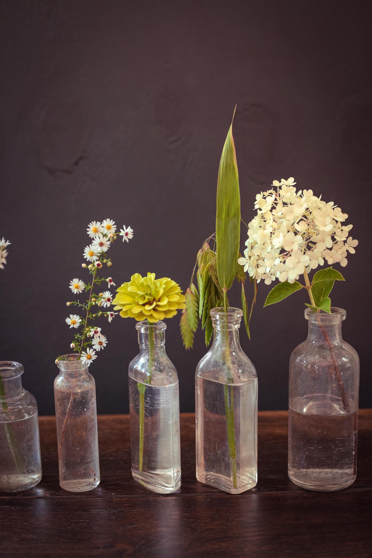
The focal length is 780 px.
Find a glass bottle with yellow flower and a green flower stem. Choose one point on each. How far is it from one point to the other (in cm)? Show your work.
Glass bottle with yellow flower: at (152, 382), depth: about 65.6 cm
Green flower stem: at (230, 403), depth: about 65.5 cm
Offset in the image plane: about 6.8 cm
Depth offset = 65.6 - 65.5 = 0.1 cm
Distance = sqrt(offset in the image plane^2 + depth offset^2) = sqrt(6.8^2 + 0.1^2) = 6.8 cm
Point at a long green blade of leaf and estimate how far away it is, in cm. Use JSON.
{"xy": [227, 215], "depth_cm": 64.4}
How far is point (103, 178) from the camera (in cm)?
85.4
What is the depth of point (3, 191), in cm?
85.5
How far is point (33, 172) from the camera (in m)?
0.851
